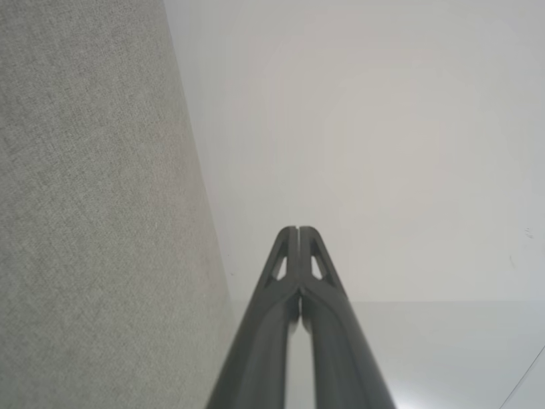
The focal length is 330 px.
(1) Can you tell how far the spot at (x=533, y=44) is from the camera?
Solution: 38.2 cm
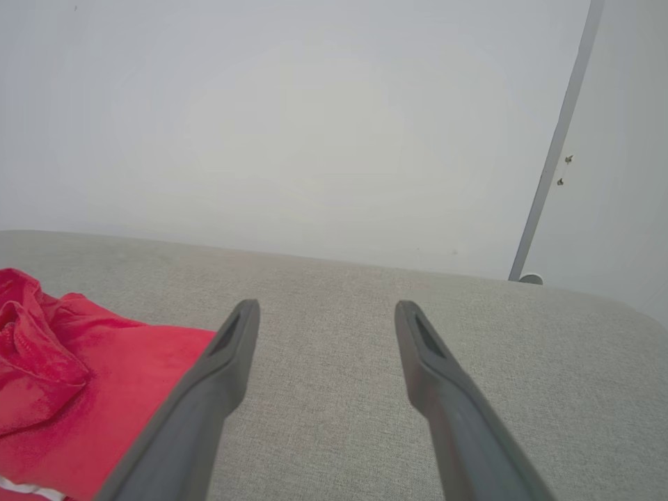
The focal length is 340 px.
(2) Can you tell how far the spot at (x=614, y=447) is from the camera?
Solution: 22.6 cm
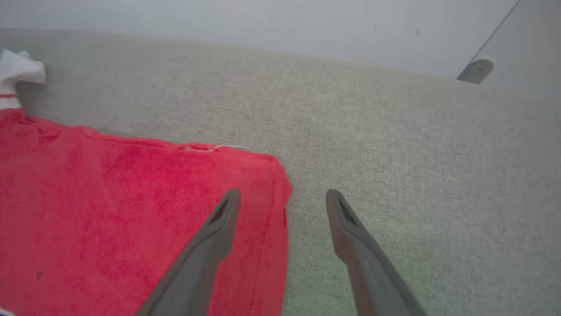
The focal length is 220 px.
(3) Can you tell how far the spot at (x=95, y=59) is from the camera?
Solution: 24.3 cm
